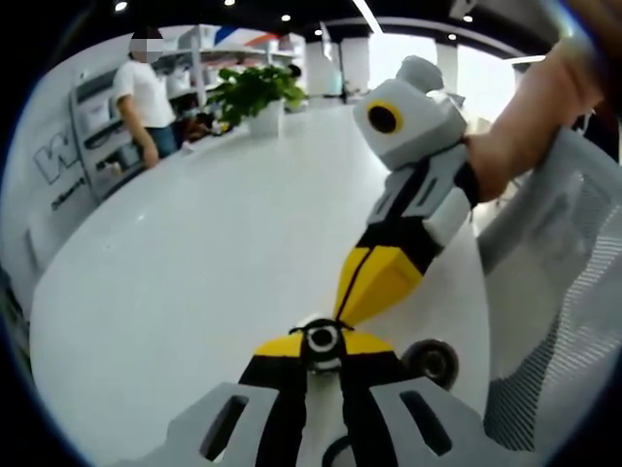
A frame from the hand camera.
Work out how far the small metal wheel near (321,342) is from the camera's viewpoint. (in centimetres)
11.8 cm
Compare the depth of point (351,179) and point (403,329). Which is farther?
point (351,179)
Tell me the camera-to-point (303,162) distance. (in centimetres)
40.9 cm
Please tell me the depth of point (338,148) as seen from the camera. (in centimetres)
47.1 cm
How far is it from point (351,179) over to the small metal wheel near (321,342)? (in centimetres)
27.1 cm
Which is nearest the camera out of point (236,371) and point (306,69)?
point (236,371)
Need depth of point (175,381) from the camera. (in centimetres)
10.7 cm
